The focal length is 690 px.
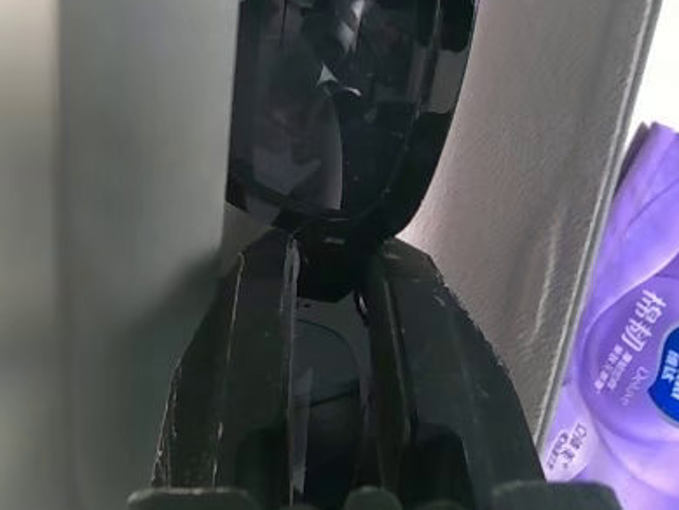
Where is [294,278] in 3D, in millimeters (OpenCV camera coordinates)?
(-7, 4, 109)

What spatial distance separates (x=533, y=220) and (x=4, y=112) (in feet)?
0.329

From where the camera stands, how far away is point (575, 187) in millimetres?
130

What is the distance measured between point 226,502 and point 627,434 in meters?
0.167

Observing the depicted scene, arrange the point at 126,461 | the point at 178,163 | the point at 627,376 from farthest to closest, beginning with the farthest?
the point at 627,376, the point at 126,461, the point at 178,163

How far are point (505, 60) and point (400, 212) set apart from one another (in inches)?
1.79

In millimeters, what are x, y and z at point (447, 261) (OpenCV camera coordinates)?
(24, 1, 161)

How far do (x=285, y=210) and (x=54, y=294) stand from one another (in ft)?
0.160

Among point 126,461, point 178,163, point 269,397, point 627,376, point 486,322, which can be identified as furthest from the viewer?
point 627,376

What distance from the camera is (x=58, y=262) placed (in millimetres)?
126

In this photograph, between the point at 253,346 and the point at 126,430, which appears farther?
the point at 126,430

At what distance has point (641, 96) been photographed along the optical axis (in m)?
0.213

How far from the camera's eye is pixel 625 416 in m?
0.204

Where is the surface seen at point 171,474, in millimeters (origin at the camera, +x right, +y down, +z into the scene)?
(-19, 25, 79)

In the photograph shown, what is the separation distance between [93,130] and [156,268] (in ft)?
0.080

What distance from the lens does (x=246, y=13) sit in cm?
10.6

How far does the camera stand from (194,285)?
0.377 feet

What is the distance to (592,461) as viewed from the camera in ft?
0.683

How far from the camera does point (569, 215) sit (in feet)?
0.434

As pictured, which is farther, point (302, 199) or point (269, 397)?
point (302, 199)

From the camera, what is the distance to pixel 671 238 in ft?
0.668

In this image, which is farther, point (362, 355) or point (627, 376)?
point (627, 376)
